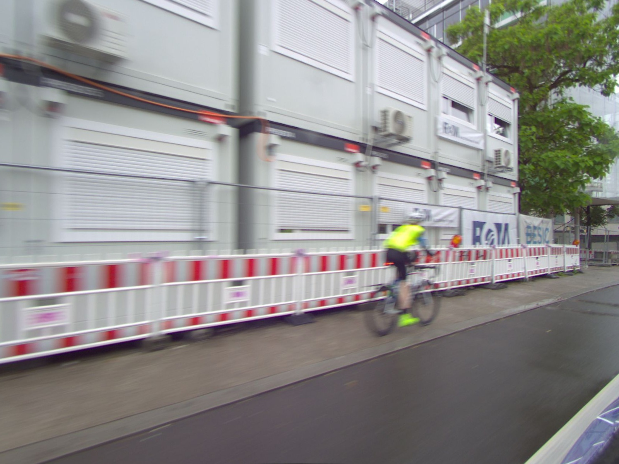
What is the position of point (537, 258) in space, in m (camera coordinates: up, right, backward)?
(-0.79, 7.16, -12.26)

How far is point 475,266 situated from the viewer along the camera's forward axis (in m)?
9.58

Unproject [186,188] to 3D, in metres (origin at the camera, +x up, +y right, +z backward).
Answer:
(0.56, -1.62, -5.02)

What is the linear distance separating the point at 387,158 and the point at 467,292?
3.65 meters

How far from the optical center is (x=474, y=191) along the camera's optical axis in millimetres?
10200

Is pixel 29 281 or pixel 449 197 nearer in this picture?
pixel 29 281

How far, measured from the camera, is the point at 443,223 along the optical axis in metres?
8.94

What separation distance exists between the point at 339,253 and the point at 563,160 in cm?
1000

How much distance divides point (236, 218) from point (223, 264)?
134 cm

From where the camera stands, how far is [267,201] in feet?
19.1

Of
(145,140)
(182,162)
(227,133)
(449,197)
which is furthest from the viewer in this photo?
(449,197)

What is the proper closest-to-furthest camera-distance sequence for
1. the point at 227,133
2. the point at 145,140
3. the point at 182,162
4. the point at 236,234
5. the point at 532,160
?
the point at 145,140 → the point at 182,162 → the point at 227,133 → the point at 236,234 → the point at 532,160

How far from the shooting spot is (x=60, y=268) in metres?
3.81

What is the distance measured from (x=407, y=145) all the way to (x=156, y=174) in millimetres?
5354

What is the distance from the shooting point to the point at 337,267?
637 centimetres

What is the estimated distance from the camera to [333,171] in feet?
22.2

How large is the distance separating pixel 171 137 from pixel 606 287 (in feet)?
39.4

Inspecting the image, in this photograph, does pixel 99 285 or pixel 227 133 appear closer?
pixel 99 285

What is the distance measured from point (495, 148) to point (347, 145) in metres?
5.74

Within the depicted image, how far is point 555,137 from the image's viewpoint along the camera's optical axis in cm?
1603

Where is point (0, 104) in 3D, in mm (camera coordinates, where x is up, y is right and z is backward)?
(1200, -3022, -3675)

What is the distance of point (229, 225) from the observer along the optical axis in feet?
20.8

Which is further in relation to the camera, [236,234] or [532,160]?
[532,160]
